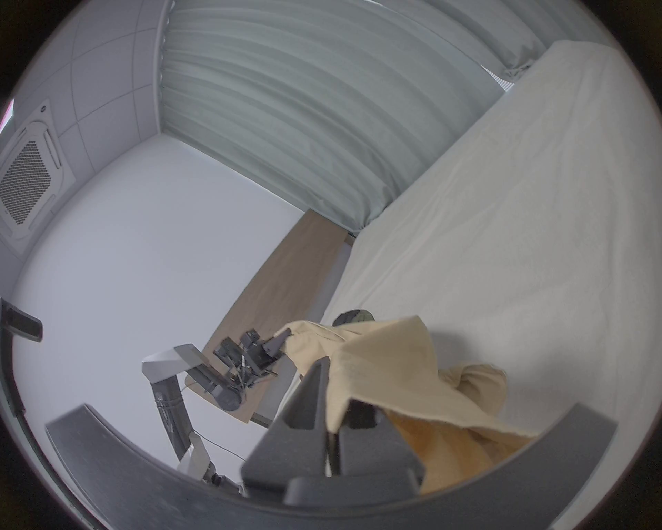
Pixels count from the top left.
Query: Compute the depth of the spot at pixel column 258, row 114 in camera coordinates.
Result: approximately 98.2 centimetres
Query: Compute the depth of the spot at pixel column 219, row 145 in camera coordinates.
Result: approximately 122.6 centimetres
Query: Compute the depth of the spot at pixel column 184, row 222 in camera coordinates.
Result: approximately 105.0 centimetres
